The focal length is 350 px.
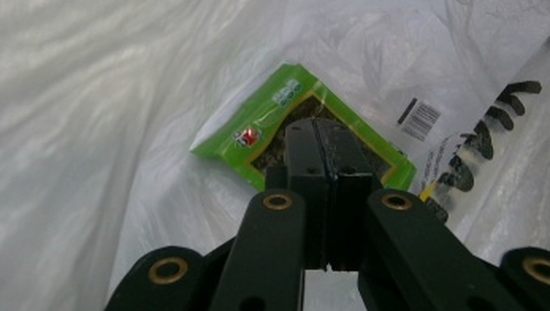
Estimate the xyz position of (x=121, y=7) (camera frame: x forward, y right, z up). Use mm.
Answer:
(293, -132, 128)

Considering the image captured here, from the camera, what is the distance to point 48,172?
0.241m

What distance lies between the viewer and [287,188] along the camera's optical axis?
8.8 cm

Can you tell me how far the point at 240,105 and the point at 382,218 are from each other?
227 mm

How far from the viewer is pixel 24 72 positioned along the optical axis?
25.8 cm

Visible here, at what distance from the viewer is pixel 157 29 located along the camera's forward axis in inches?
11.54

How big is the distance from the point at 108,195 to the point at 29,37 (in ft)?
0.473

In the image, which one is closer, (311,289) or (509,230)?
(311,289)

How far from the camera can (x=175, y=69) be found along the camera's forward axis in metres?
0.284

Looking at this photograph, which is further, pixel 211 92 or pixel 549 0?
pixel 549 0

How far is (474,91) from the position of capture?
0.337 metres

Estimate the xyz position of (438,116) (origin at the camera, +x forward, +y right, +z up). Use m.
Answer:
(0.319, 0.153, 0.037)

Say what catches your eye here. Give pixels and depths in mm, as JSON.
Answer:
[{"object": "green packet", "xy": [262, 121], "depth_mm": 258}]

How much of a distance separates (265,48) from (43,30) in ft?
0.588

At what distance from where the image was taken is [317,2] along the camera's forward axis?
1.104 feet

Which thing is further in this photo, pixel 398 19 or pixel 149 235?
pixel 398 19

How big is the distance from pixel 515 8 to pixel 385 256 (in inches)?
17.77

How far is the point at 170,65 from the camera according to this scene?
28.4 cm
